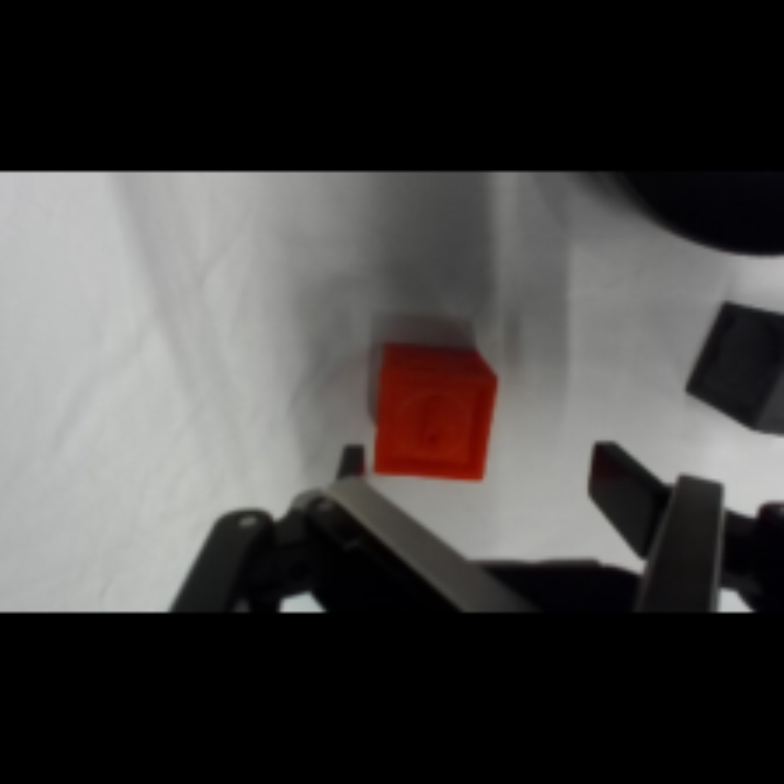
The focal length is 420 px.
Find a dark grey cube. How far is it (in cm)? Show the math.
Position in the image: (743, 369)
Edges: (732, 417), (759, 308)
Apparent size = √((759 - 732)² + (417 - 308)²) = 112 px
True size ≈ 5.7 cm
Distance = focal length × true size / apparent size = 420 × 5.7 / 112 = 21.4 cm
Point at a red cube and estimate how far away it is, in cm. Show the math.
Position in the image: (432, 411)
Edges: (375, 407), (490, 416)
Apparent size = √((490 - 375)² + (416 - 407)²) = 115 px
True size ≈ 5.6 cm
Distance = focal length × true size / apparent size = 420 × 5.6 / 115 = 20.5 cm
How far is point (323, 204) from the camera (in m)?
0.218
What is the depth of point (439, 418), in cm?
20.4
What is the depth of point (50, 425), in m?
0.255
